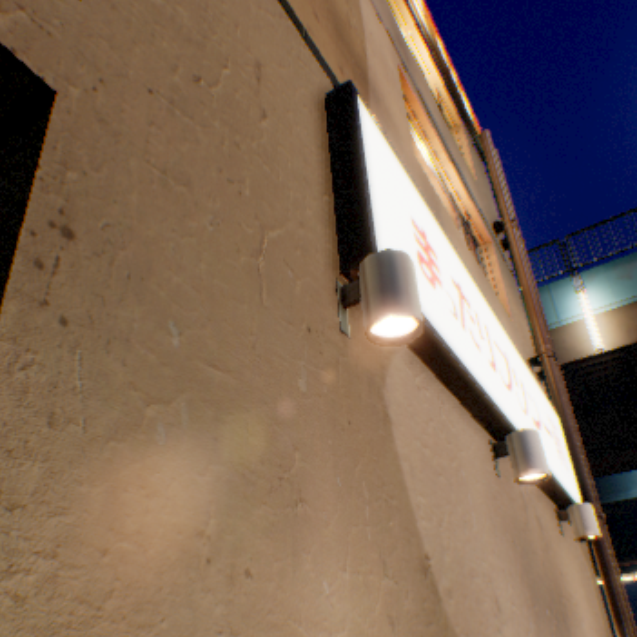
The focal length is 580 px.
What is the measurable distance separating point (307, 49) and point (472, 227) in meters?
5.96

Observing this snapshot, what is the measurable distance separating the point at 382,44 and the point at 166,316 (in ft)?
19.8

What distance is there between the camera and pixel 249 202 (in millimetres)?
2628

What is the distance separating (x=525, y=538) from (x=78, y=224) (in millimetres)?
4868

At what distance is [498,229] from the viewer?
1096 centimetres

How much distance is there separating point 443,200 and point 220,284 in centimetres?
757

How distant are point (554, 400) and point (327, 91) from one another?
20.4 feet

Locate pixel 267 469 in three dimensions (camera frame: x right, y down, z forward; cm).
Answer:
(-18, 54, 200)

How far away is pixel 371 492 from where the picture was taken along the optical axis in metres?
2.66

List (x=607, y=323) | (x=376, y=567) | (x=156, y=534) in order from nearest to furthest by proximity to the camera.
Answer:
(x=156, y=534) → (x=376, y=567) → (x=607, y=323)

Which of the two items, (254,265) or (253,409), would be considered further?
(254,265)

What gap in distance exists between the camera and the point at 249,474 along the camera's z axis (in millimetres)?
1900

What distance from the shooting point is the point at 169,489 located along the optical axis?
5.12ft

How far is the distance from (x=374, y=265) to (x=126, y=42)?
1.43 m

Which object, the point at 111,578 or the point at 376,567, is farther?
the point at 376,567

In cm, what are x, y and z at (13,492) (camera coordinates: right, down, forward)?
(-64, 37, 117)

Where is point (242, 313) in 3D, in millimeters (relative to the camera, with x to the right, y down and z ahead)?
(-294, -12, 2238)

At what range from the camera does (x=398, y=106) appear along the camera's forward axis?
657 centimetres

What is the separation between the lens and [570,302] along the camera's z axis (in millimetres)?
16092

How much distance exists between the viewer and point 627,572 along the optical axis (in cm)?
3322

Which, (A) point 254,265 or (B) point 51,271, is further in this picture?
(A) point 254,265

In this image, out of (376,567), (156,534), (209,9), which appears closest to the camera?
(156,534)

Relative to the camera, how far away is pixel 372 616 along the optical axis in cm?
227
